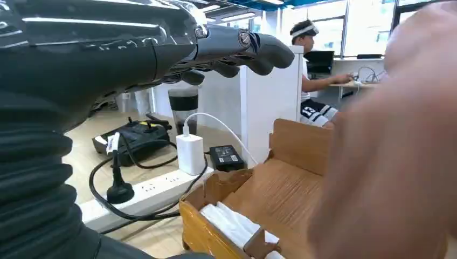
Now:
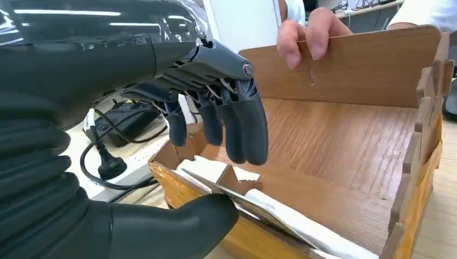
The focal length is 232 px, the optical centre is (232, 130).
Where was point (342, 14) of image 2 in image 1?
[352, 84]
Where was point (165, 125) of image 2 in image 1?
[175, 156]
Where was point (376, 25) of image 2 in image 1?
hidden
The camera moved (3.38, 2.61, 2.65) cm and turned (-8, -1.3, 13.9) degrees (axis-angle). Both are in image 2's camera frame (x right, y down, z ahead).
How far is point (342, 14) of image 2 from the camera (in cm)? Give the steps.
In image 1: (352, 84)
Lens distortion: small
Corrected for the turn = (352, 84) rotated by (8, 1.3, -13.9) degrees = (345, 18)
Shift in y = 18 − 14 = 4 px, too small to triangulate
Depth by eye ≈ 187.4 cm
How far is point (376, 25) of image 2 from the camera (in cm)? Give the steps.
In image 1: hidden, so can't triangulate
Depth by eye ≈ 187.5 cm
